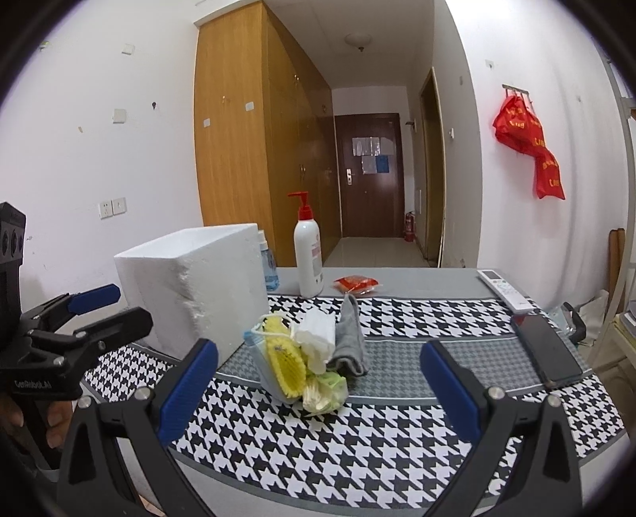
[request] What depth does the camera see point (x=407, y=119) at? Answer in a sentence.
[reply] Point (x=407, y=119) sits 309.9 centimetres from the camera.
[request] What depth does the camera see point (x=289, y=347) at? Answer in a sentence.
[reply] Point (x=289, y=347) sits 20.4 centimetres from the camera.
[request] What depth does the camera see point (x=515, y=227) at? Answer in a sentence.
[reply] Point (x=515, y=227) sits 105.1 centimetres from the camera.
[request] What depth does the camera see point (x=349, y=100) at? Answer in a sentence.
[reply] Point (x=349, y=100) sits 320.5 centimetres from the camera.
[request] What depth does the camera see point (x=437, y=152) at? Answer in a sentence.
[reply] Point (x=437, y=152) sits 225.1 centimetres from the camera.
